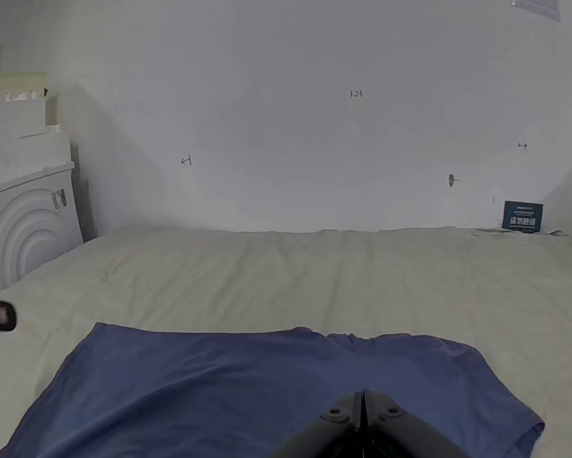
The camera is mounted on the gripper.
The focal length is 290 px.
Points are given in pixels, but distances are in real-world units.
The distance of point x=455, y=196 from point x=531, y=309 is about 611 millimetres.
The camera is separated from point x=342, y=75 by 907 millimetres.
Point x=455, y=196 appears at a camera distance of 910 millimetres.
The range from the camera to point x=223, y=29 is 961 millimetres.
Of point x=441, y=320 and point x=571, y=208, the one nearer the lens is point x=441, y=320.
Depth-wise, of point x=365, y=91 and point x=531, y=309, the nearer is point x=531, y=309.
